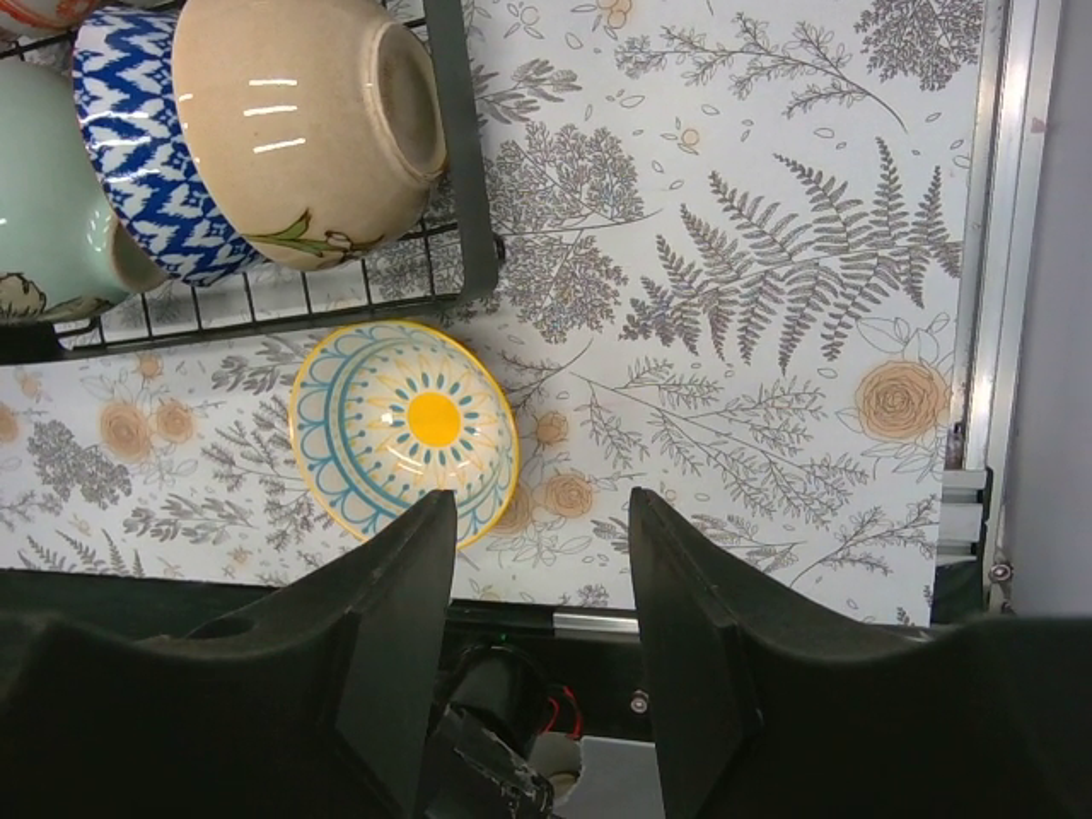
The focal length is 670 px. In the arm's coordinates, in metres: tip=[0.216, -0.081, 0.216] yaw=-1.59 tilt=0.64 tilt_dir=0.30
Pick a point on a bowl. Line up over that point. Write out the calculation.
Bowl: pixel (309, 110)
Going straight down, the gripper lands at: (638, 350)
Gap right in the picture ≈ -0.105 m
Gap up in the picture ≈ 0.101 m
Picture right, in the arm's axes = (cos(yaw), sin(yaw)) = (cos(-1.59), sin(-1.59)) = (-0.019, -1.000)
Picture up, in the arm's axes = (-sin(yaw), cos(yaw)) = (1.000, -0.019)
Move = gap right × picture right + gap up × picture up = -0.105 × (-0.019, -1.000) + 0.101 × (1.000, -0.019) = (0.103, 0.103) m
Target = tip + move = (0.216, -0.081) + (0.103, 0.103) = (0.319, 0.022) m
Distance to move = √(0.103² + 0.103²) = 0.146 m
Already lined up (within 0.02 m)? 0.146 ≥ 0.02, so no
